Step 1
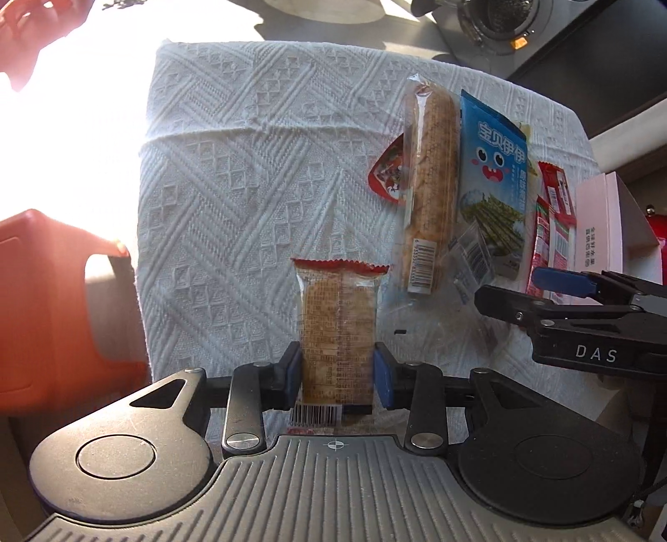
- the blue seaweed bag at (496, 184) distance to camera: 22 centimeters
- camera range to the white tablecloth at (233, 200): 20 centimeters
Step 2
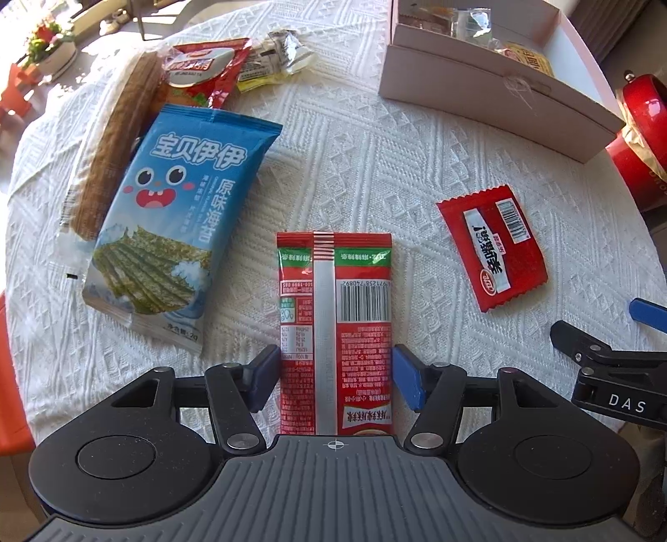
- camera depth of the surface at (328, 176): 19 centimeters
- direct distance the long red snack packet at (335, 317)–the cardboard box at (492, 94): 19 centimeters
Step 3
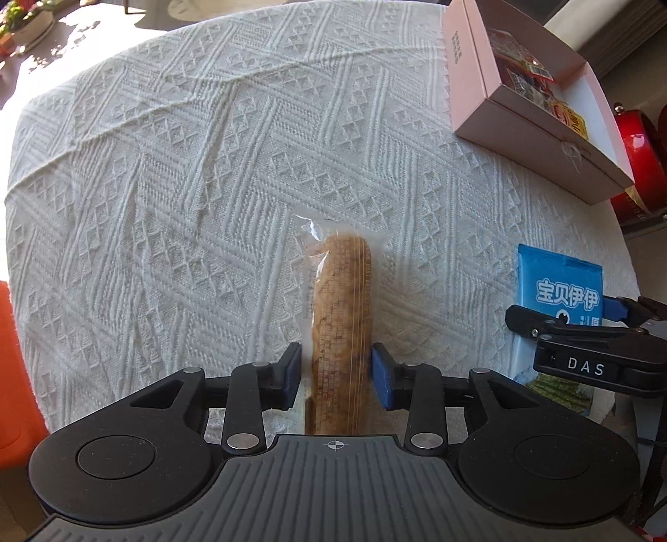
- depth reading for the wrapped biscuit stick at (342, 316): 14 centimeters
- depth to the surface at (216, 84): 19 centimeters
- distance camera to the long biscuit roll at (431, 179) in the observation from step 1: 19 centimeters
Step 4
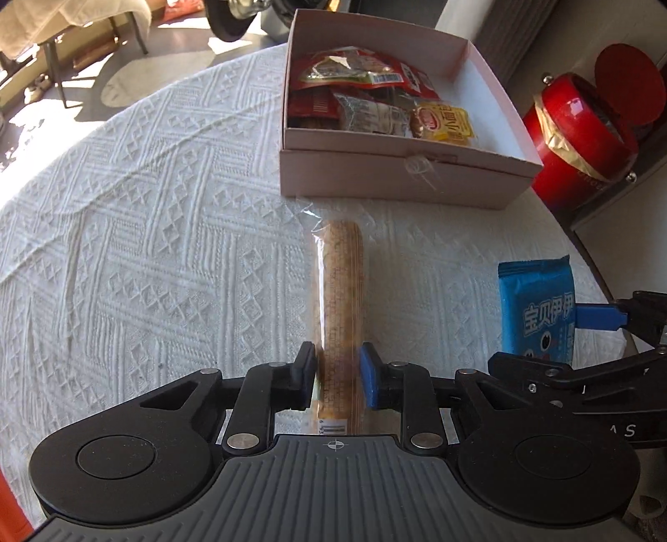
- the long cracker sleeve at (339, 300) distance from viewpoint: 14 centimeters
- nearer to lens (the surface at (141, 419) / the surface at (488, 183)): the surface at (141, 419)
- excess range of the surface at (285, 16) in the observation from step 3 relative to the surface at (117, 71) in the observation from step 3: 4 centimeters
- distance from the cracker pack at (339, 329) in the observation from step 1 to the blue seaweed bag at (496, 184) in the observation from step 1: 18 centimeters
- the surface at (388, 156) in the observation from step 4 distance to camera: 19 centimeters
